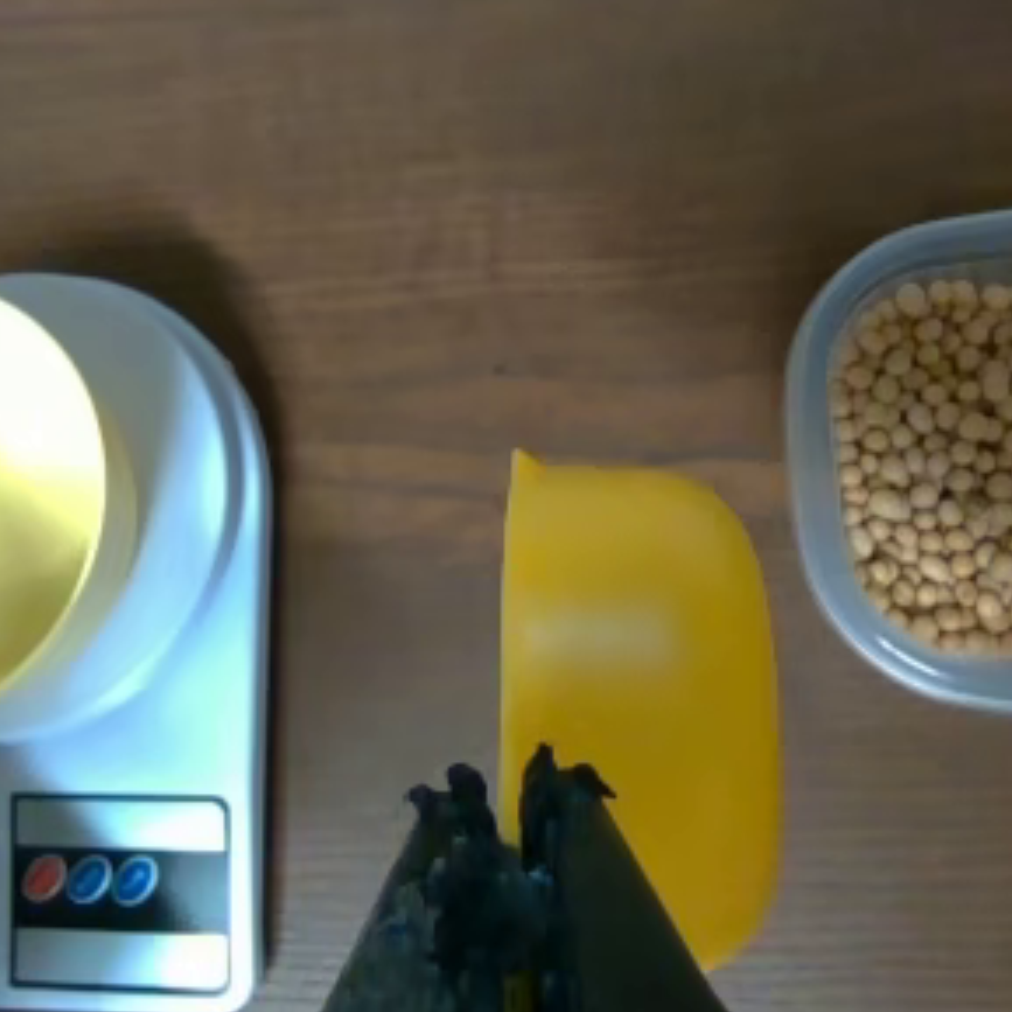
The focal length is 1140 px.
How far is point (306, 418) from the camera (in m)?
0.367
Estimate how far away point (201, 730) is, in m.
0.328
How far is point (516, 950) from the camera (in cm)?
6.7
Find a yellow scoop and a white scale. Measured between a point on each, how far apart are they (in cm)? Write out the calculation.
Yellow scoop: at (635, 635), depth ≈ 11.7 cm
White scale: at (12, 877), depth ≈ 33.1 cm
Difference in the image plane ≈ 18.4 cm
Depth difference = 33.1 − 11.7 = 21.4 cm
Straight-line distance = √(difference in the image plane² + depth difference²) = √(18.4² + 21.4²) = 28.2 cm
